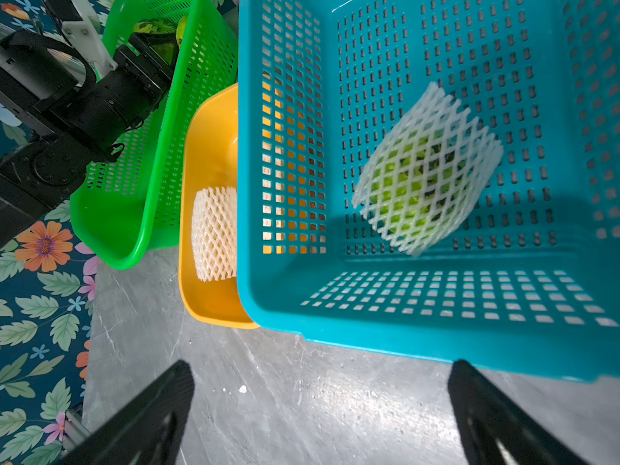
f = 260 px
the spot at pixel x=96, y=155 depth from viewpoint: 12.3 inches.
the spot at pixel x=72, y=154–the spot at pixel x=107, y=91 distance: 3.5 inches.
further back: the spot at pixel x=196, y=214 or the spot at pixel x=208, y=409: The spot at pixel x=208, y=409.
